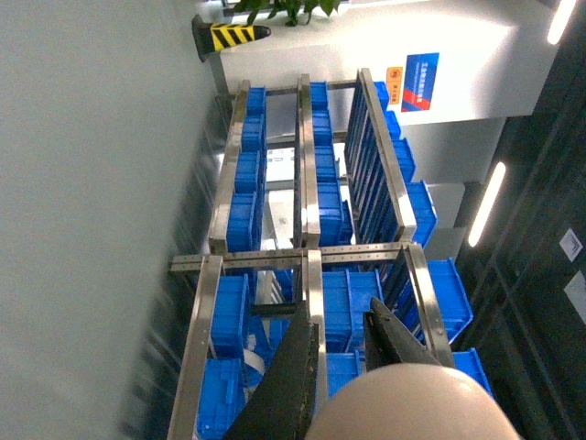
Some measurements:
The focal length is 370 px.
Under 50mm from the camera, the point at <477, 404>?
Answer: no
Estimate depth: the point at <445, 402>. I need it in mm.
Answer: 68
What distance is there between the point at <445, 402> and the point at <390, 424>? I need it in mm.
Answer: 11
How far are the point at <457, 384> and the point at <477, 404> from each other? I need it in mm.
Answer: 5
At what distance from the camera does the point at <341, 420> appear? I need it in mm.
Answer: 71
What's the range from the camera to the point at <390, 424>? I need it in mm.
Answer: 67
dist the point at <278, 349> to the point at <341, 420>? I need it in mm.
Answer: 21
